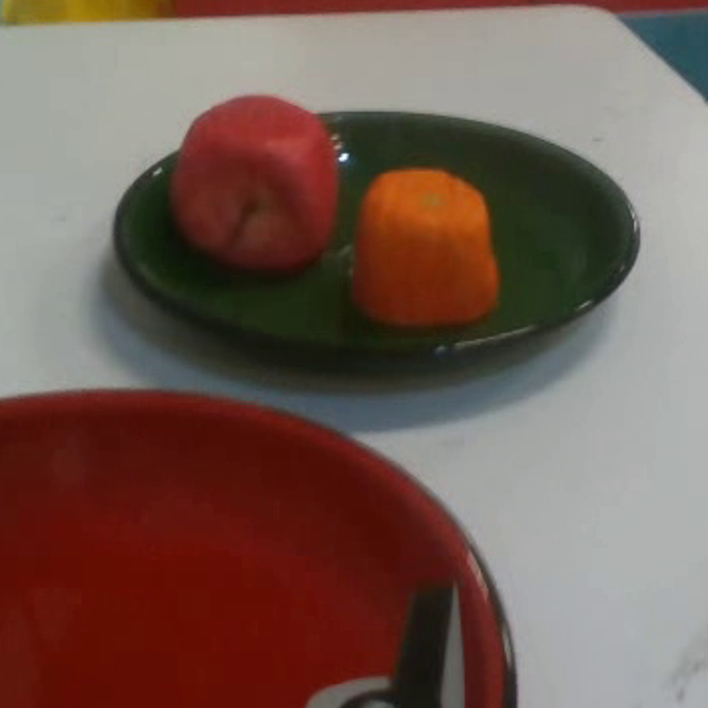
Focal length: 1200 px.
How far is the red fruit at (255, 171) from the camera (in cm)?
50.9
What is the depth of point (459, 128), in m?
0.602
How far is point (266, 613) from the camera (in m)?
0.358
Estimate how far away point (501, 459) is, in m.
0.434
